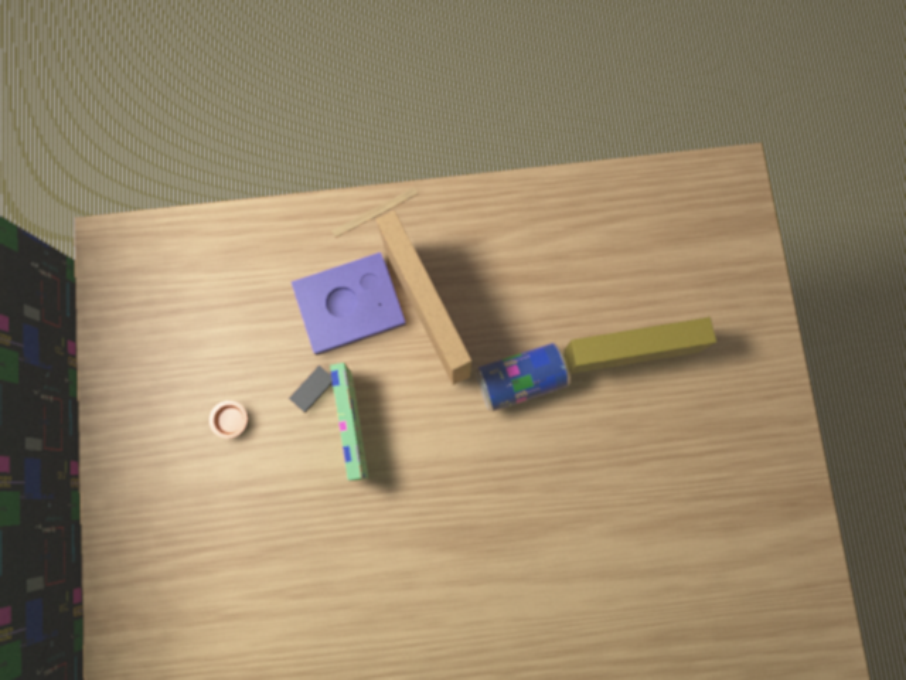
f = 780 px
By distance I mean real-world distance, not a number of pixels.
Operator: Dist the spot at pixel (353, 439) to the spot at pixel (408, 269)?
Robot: ~24 cm
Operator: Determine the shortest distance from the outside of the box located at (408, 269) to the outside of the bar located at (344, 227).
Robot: ~6 cm
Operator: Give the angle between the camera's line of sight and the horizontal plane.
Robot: ~79 degrees
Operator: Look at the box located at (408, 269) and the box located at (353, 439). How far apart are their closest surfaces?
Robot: ~12 cm
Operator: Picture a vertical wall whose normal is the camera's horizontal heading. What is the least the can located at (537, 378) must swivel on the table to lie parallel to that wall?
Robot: ~18 degrees
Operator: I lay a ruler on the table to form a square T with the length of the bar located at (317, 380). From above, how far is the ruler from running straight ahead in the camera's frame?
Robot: ~49 degrees
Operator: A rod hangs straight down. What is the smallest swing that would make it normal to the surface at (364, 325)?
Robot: ~0 degrees
